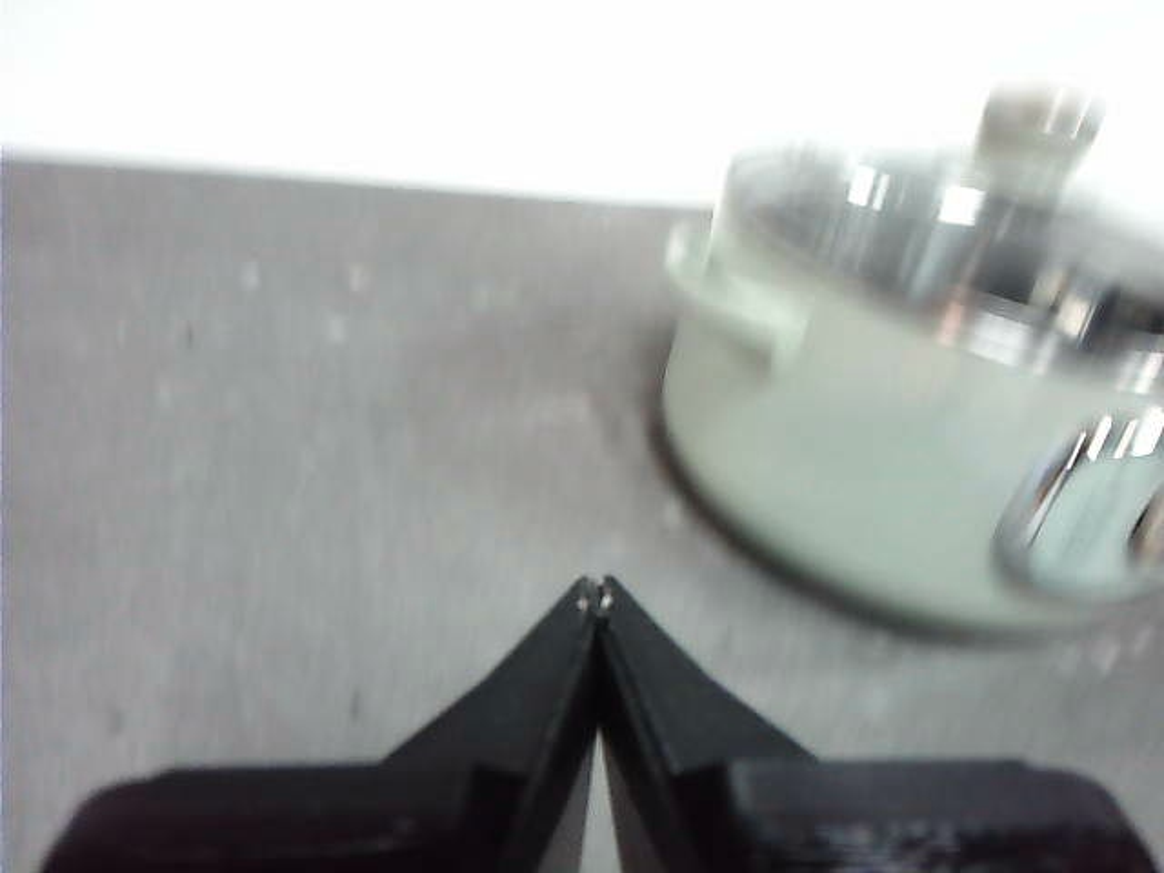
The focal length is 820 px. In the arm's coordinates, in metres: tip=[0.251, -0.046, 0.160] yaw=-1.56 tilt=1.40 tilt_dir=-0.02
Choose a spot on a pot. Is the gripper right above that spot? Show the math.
Pot: pixel (910, 457)
Where the gripper would land: below the image
Error right in the image: about 0.127 m
Error up in the image: about 0.158 m
Image right, in the arm's axes = (cos(yaw), sin(yaw)) = (cos(-1.56), sin(-1.56)) = (0.011, -1.000)
Image up, in the arm's axes = (-sin(yaw), cos(yaw)) = (1.000, 0.011)
Move = error right * image right + error up * image up = 0.127 * (0.011, -1.000) + 0.158 * (1.000, 0.011) = (0.159, -0.125) m
New position = tip + move = (0.251, -0.046) + (0.159, -0.125) = (0.410, -0.171) m
Length of the move = sqrt(0.159^2 + (-0.125)^2) = 0.202 m
Lined up (within 0.02 m)? 0.202 >= 0.02, so no
